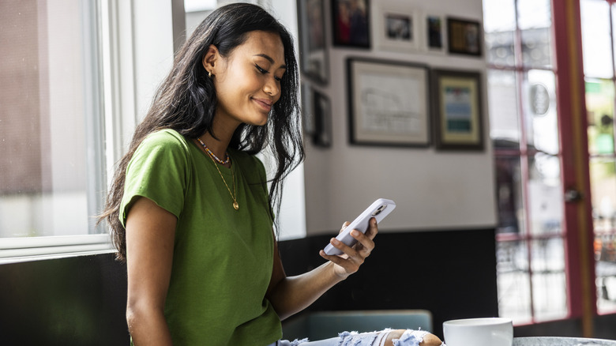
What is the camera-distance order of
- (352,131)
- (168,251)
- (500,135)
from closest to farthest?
1. (168,251)
2. (352,131)
3. (500,135)

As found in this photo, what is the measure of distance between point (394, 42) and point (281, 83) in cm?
254

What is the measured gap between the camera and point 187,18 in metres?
2.46

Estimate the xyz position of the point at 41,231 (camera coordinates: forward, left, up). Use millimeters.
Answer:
(1564, 617, -136)

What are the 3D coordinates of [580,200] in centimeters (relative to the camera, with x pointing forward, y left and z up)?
(503, -203, -20)

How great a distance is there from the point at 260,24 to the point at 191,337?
0.65m

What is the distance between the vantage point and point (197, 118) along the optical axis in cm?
135

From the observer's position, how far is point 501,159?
15.7 feet

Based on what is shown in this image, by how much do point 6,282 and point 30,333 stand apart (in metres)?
0.11

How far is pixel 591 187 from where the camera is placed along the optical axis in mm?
5129

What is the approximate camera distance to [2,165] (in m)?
1.44

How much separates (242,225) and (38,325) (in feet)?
1.38

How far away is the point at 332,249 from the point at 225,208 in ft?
0.81

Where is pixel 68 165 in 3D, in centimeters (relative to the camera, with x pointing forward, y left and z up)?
(172, 61, 2)

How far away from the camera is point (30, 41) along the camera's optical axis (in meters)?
1.58

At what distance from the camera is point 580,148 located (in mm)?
5055

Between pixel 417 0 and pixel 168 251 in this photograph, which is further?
pixel 417 0

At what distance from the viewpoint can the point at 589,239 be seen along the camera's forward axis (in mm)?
5043

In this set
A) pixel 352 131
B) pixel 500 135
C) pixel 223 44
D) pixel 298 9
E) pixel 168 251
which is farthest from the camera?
pixel 500 135

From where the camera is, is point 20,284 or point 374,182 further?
point 374,182

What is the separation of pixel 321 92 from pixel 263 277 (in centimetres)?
222

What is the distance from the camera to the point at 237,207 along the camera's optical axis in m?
1.38

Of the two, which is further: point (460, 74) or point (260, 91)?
point (460, 74)
